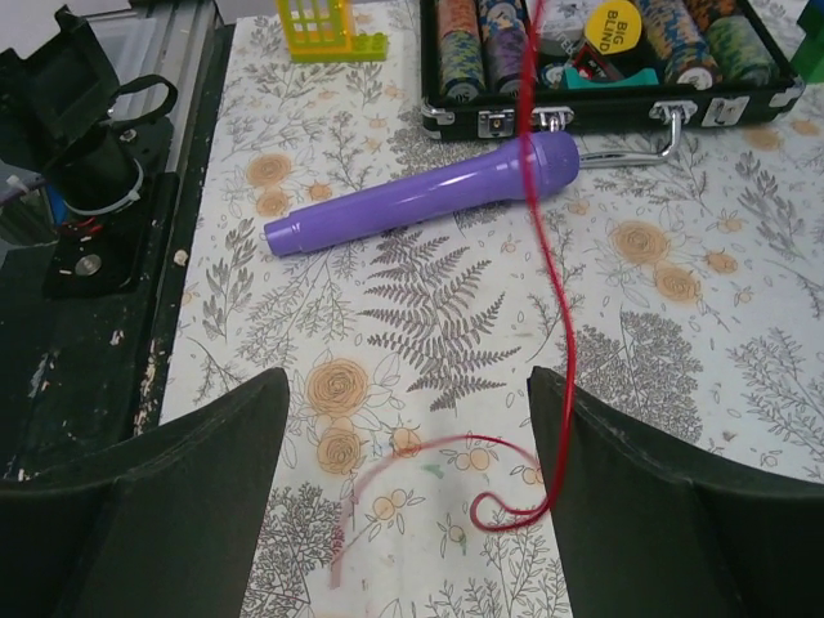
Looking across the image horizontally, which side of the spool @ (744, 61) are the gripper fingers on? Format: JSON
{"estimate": "left"}
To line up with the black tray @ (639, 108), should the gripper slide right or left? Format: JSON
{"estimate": "right"}
